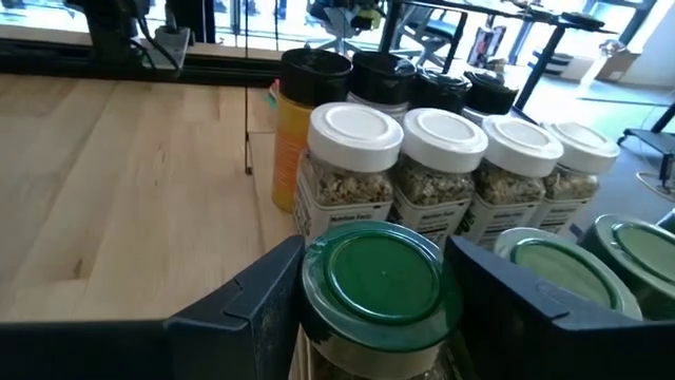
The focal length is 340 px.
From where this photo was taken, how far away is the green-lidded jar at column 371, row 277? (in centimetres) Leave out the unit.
8.9

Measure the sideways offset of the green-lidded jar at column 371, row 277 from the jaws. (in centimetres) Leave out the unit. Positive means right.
-0.3

